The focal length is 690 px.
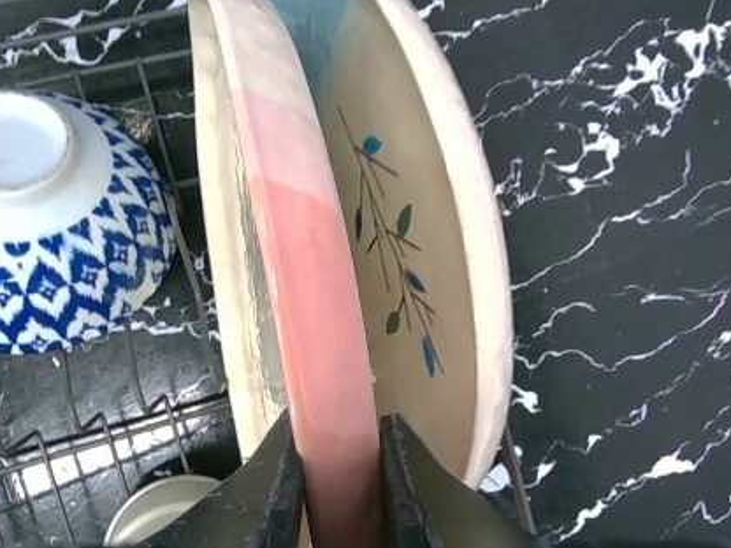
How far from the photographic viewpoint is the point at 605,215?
39.8 cm

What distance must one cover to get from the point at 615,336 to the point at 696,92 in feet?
0.50

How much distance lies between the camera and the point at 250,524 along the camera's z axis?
0.265ft

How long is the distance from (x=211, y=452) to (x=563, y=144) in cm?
25.6

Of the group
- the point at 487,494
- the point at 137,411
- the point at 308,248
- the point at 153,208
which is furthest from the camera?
the point at 487,494

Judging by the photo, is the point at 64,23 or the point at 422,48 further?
the point at 64,23

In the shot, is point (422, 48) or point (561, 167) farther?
point (561, 167)

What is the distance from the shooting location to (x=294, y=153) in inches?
4.64

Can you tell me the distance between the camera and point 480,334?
0.561ft

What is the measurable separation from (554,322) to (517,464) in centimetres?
8.3

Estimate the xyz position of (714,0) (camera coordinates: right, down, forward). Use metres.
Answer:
(0.205, -0.160, 0.419)

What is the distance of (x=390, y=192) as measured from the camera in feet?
0.66

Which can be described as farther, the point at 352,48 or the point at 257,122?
the point at 352,48

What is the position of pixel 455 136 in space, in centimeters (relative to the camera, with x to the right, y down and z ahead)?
(2.1, -3.2, 16.6)

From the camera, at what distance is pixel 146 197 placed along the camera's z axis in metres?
0.27

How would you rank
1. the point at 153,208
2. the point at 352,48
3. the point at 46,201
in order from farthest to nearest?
the point at 153,208 → the point at 46,201 → the point at 352,48

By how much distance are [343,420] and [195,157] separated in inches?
10.56

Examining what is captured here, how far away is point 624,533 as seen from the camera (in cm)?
39.1

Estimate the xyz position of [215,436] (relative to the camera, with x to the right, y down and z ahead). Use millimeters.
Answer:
(-78, 84, 350)

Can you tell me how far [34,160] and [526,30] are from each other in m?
0.27

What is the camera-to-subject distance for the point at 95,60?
34.8cm

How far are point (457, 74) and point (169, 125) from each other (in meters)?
0.16

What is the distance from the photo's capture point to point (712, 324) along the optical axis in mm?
409
